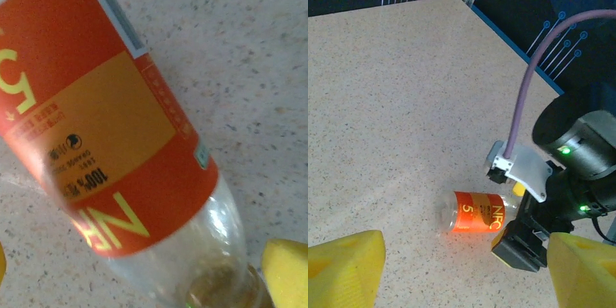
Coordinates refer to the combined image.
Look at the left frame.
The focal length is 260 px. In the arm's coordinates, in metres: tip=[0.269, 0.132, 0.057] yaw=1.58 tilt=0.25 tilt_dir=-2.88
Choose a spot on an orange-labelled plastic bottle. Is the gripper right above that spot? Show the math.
Orange-labelled plastic bottle: at (87, 125)
Going straight down, the gripper lands at: (137, 202)
Gap right in the picture: about -0.010 m
Gap up in the picture: about 0.046 m
Picture right, in the arm's axes = (cos(yaw), sin(yaw)) = (cos(1.58), sin(1.58)) = (-0.009, 1.000)
Picture up, in the arm's axes = (-sin(yaw), cos(yaw)) = (-1.000, -0.009)
Move = gap right * picture right + gap up * picture up = -0.010 * (-0.009, 1.000) + 0.046 * (-1.000, -0.009) = (-0.046, -0.010) m
New position = tip + move = (0.269, 0.132) + (-0.046, -0.010) = (0.223, 0.122) m
Length of the move = sqrt((-0.046)^2 + (-0.010)^2) = 0.047 m
Lined up (within 0.02 m)? 0.047 >= 0.02, so no
